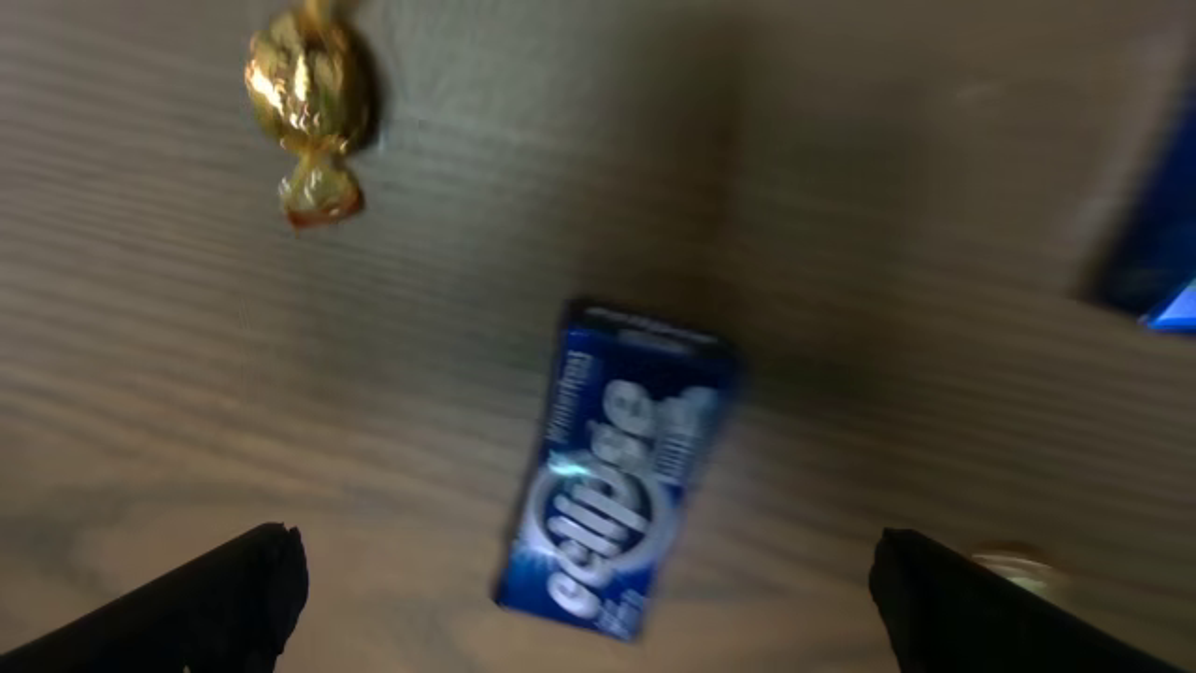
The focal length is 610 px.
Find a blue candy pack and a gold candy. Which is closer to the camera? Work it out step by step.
Blue candy pack: pixel (617, 466), depth ≈ 14.3 cm
Gold candy: pixel (307, 94), depth ≈ 11.7 cm
Comparison: 11.7 < 14.3
Answer: gold candy
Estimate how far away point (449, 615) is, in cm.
17.5
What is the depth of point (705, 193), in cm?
13.3
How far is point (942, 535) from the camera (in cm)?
15.6
